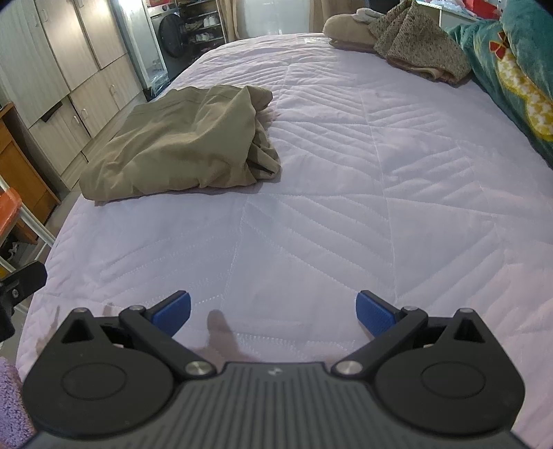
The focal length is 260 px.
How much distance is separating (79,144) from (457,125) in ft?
6.153

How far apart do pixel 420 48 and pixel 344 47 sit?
199 millimetres

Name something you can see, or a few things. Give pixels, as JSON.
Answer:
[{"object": "teal blanket", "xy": [518, 65]}]

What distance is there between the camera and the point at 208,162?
0.232 m

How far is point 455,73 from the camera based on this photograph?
0.369m

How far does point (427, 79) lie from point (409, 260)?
1.496 ft

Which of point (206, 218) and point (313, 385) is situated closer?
point (313, 385)

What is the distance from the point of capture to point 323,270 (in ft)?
0.654

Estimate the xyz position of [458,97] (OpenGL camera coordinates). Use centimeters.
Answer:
(35.9, 26.8, -35.9)

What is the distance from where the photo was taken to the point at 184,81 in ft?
1.660

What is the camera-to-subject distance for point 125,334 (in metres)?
0.076

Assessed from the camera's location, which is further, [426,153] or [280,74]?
[280,74]

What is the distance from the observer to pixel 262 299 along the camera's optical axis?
0.191 m

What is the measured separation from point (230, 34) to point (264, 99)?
300.6 cm

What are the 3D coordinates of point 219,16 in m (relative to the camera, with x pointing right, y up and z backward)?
(-0.645, 2.497, -2.109)

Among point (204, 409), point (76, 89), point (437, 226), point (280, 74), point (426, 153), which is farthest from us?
point (76, 89)

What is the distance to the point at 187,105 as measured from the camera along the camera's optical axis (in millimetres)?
310

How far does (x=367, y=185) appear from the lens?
0.804ft
